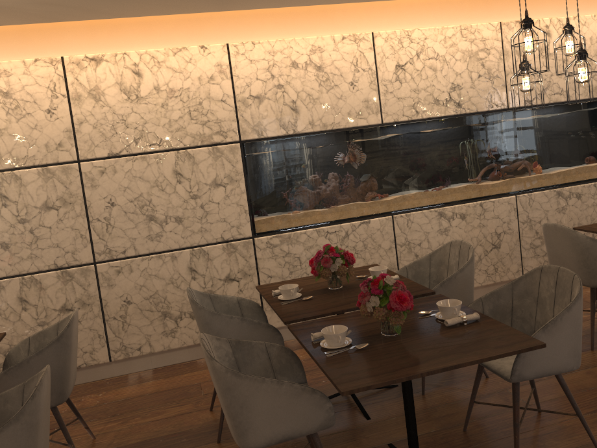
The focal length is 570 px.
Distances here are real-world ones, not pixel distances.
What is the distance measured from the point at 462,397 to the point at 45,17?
3.56m

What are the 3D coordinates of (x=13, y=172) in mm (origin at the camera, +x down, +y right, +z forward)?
(-383, -2104, 4246)

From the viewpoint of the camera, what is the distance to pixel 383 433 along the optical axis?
129 inches

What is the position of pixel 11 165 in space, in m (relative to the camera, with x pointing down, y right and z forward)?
(-0.43, -2.12, 4.23)

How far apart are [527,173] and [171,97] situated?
3.30 metres

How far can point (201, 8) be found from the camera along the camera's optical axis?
3.91 m

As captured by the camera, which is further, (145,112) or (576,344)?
(145,112)

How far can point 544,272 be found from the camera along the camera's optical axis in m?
3.05

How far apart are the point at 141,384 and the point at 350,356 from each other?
2.44 metres

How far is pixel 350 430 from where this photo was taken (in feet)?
11.0

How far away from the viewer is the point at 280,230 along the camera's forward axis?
4.81m

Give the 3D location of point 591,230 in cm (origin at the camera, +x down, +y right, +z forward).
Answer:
(5, 223, 437)

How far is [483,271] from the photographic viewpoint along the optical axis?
531 centimetres

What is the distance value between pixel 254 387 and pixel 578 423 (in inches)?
73.6

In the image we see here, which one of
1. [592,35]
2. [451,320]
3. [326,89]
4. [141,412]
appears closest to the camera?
[451,320]

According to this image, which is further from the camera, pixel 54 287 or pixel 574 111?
pixel 574 111

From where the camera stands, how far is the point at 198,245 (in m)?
4.65

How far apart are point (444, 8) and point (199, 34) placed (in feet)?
7.10

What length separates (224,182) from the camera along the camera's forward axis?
4.64 m

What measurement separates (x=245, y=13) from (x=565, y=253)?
9.95ft

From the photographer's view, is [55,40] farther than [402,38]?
No

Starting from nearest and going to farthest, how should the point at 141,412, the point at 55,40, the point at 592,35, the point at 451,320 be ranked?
1. the point at 451,320
2. the point at 141,412
3. the point at 55,40
4. the point at 592,35

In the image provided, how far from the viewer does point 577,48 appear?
3.47 meters
